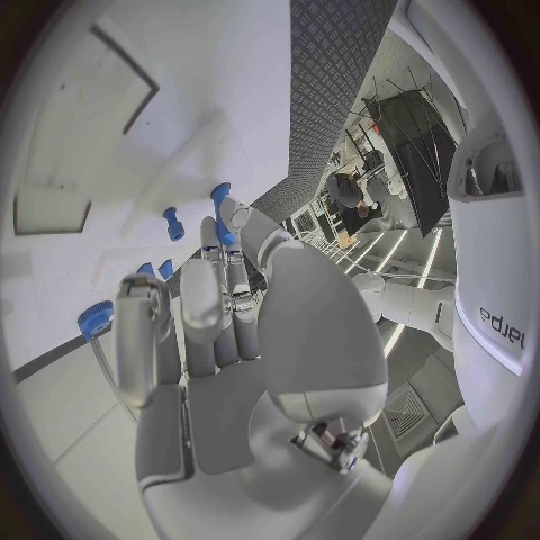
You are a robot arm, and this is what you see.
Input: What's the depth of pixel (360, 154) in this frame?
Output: 157.8 centimeters.
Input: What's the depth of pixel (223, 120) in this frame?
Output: 7.5 centimeters.
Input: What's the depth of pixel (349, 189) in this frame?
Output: 144.8 centimeters.
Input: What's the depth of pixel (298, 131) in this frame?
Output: 13.9 centimeters.
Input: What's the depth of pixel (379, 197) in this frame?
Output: 176.5 centimeters.
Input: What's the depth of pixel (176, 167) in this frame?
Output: 7.9 centimeters.
